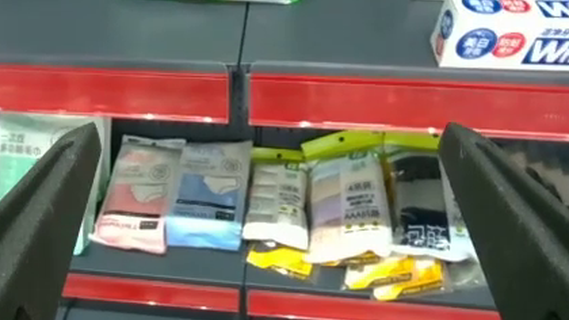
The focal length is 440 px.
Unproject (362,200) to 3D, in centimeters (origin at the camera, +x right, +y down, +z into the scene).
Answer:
(11.1, 5.9, 67.7)

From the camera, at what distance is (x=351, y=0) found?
406mm

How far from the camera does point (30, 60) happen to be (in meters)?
0.336

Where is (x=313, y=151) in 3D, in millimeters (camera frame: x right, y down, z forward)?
(45, -15, 760)

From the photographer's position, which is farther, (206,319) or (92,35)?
(206,319)

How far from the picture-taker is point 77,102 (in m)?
0.348

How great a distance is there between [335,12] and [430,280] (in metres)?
0.400

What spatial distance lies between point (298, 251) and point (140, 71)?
16.63 inches

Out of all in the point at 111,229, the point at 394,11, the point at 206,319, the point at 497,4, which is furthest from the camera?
the point at 206,319

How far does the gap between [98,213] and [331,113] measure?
0.497 metres

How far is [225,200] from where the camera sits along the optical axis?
0.700 meters

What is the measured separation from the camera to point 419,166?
69.7 cm

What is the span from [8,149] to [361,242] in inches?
21.79

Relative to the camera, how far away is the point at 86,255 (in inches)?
26.05

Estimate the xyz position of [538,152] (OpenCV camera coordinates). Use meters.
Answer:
(0.423, -0.013, 0.809)

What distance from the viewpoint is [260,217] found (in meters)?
0.685

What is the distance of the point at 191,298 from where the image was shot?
0.669 m

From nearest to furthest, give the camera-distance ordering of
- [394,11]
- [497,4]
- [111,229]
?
[497,4] → [394,11] → [111,229]

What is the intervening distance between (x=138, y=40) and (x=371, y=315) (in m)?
0.502

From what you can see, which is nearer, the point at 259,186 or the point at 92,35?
the point at 92,35

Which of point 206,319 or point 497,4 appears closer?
point 497,4

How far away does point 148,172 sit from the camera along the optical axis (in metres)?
0.723

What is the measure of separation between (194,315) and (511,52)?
86.1 centimetres
